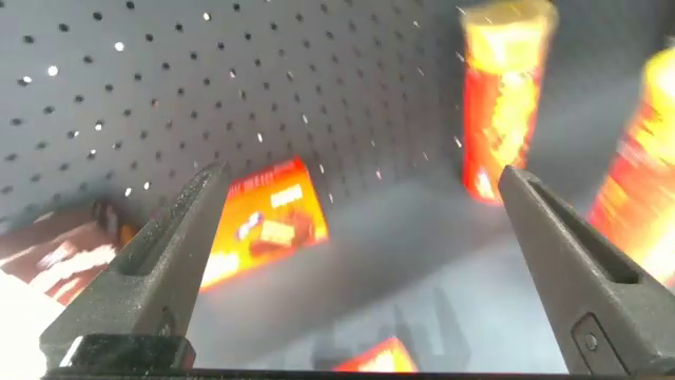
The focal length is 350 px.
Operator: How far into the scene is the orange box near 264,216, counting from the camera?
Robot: 37.8 centimeters
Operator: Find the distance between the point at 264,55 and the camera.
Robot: 31.4 centimeters
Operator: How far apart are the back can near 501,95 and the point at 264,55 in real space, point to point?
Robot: 22.3 centimeters
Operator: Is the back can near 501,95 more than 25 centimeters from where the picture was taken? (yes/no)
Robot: yes
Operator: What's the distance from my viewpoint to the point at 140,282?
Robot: 7.6 centimeters
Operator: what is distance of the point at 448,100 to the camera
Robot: 43.9 centimeters
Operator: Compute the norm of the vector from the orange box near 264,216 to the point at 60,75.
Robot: 21.1 centimeters
